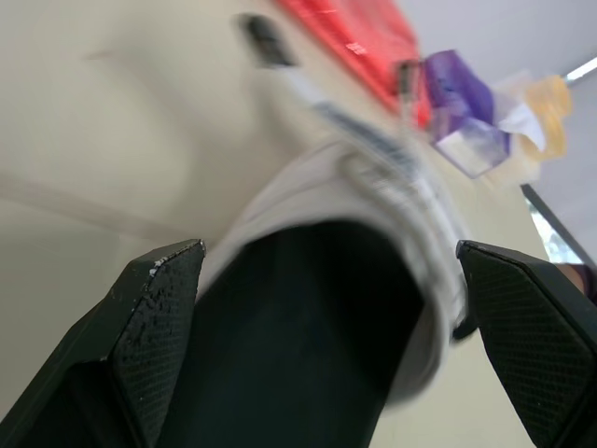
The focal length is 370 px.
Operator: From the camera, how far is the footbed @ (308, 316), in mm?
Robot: 139
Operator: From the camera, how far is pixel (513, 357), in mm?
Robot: 75
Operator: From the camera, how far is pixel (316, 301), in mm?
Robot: 143
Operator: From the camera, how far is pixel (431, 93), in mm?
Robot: 426
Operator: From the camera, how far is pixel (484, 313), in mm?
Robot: 87
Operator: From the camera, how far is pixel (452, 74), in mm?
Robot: 430
